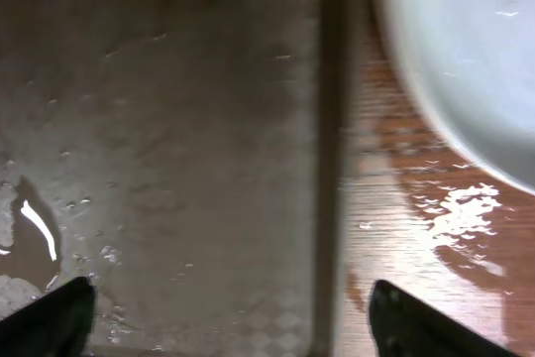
1. Compute the x-y correction (gripper frame, no approach) needed to point the gripper at the plates at [476, 68].
A. 8.7 centimeters right, 5.9 centimeters down
B. 8.7 centimeters left, 5.9 centimeters up
C. 8.7 centimeters left, 5.9 centimeters down
D. 8.7 centimeters right, 5.9 centimeters up
D
2. How far is the plates at [476, 68] in front of your fingers, counting only the direction they point?
A. 4.7 centimeters
B. 47.4 centimeters
C. 10.2 centimeters
D. 22.0 centimeters
A
